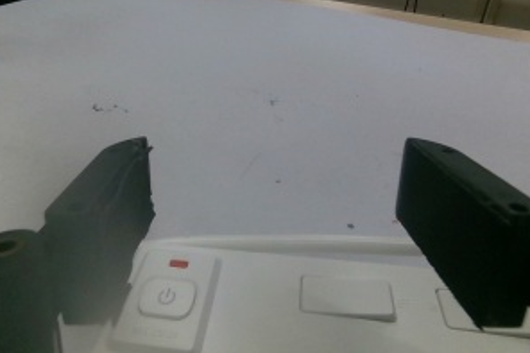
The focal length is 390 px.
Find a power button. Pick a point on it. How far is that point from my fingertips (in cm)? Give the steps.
Where the fingertips would meet: pixel (270, 160), depth ~ 11.2 cm
Power button: pixel (167, 294), depth ~ 12.8 cm
Forward = object depth - fingertip depth = 12.8 - 11.2 = 1.6 cm
Right of the fingertips ~ -3.2 cm
Down from the fingertips ~ 4.5 cm
Straight-line distance = sqrt(forward**2 + right**2 + down**2) = sqrt(1.6**2 + (-3.2)**2 + 4.5**2) = 5.7 cm
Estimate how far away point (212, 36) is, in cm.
39.7
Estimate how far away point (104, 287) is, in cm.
7.3
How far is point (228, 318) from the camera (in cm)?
12.2
